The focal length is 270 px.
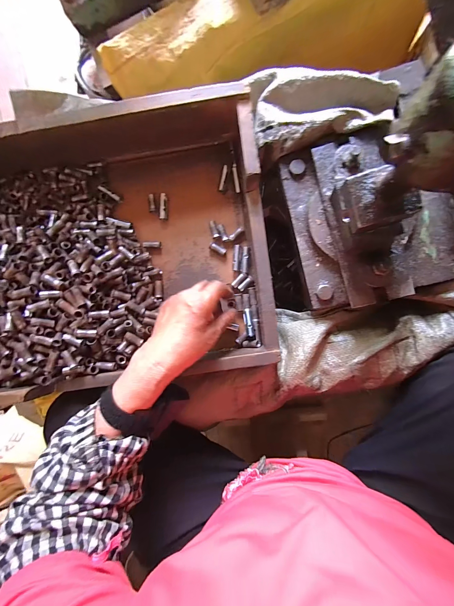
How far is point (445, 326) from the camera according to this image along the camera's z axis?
35.2cm

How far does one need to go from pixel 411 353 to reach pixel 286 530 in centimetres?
26.2

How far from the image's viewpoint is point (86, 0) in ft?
1.348

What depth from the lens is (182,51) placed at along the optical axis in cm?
43.0

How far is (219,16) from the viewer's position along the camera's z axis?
0.414 meters

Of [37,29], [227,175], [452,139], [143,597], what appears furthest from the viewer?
[37,29]

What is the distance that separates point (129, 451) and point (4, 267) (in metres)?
0.268

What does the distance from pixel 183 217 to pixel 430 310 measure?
364 mm

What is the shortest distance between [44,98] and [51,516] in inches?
21.26

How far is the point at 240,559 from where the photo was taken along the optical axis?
0.797 feet

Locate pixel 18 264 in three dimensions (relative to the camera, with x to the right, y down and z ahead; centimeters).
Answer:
(-25.3, -4.6, 33.3)

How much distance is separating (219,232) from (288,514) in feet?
1.127

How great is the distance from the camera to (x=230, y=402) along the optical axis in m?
0.399

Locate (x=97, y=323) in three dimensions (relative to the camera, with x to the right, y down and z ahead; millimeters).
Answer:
(-172, 28, 363)

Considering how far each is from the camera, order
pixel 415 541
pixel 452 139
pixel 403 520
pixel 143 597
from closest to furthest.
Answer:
1. pixel 452 139
2. pixel 143 597
3. pixel 415 541
4. pixel 403 520

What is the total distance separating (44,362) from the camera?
337 mm

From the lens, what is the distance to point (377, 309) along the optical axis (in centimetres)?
38.2

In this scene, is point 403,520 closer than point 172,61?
Yes

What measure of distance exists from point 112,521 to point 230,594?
0.148m

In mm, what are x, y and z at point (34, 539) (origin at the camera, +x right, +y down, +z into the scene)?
(-179, 220, 255)

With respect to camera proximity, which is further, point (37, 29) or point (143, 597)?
point (37, 29)

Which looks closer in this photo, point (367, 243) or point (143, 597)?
point (143, 597)

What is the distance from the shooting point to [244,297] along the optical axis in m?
0.395
